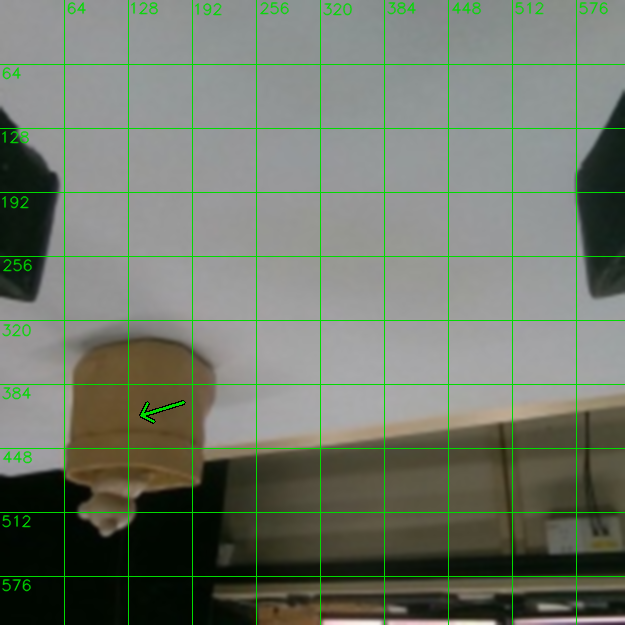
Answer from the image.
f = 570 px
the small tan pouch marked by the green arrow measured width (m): 0.075
